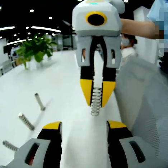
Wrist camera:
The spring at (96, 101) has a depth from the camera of 12.9 cm.
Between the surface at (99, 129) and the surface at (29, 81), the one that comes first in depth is the surface at (99, 129).
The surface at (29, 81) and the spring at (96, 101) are 40.8 cm apart.
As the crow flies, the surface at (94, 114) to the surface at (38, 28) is 612.8 cm.
